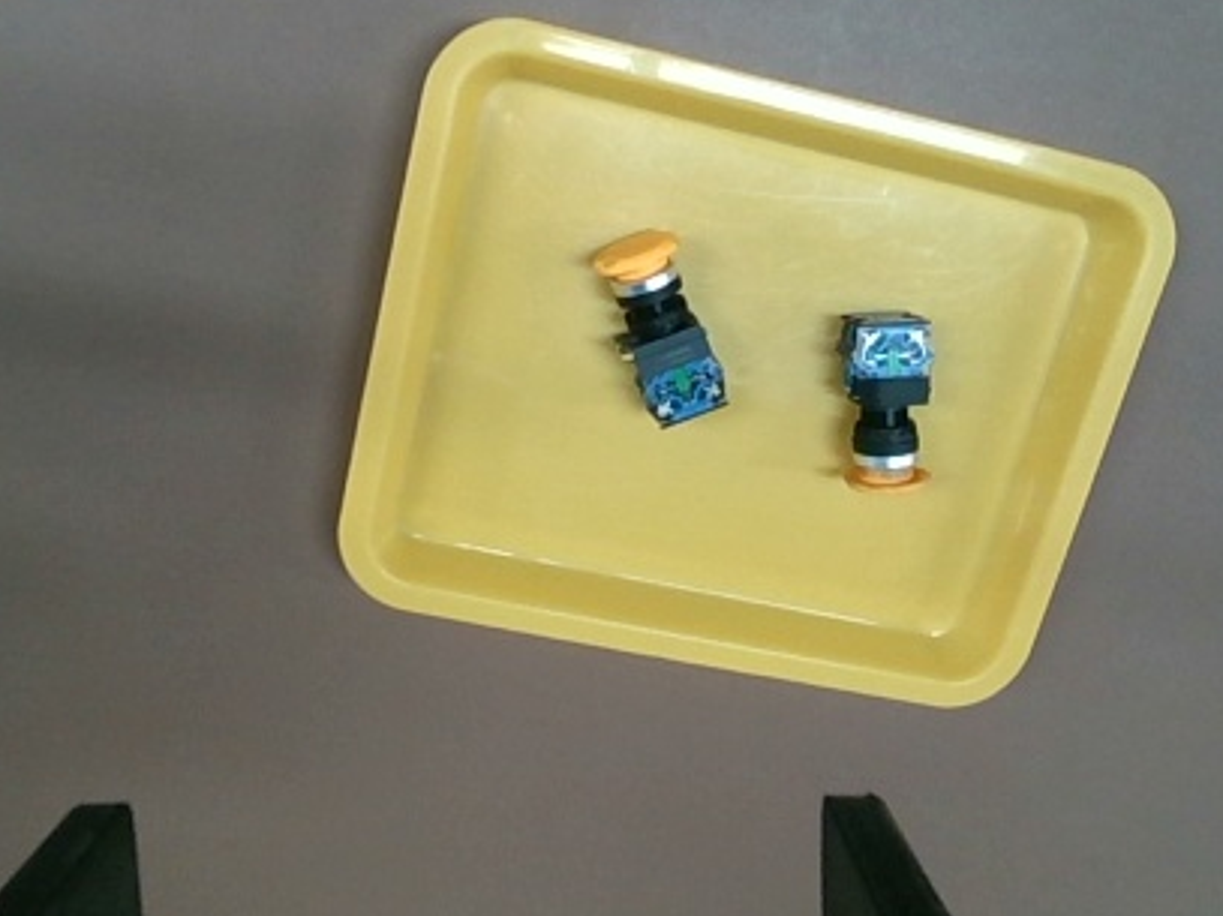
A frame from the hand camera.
I'm about to grab the yellow tray. How wide is it, in mm?
331 mm
Guess how far the yellow tray is from the lens. Use mm.
552 mm
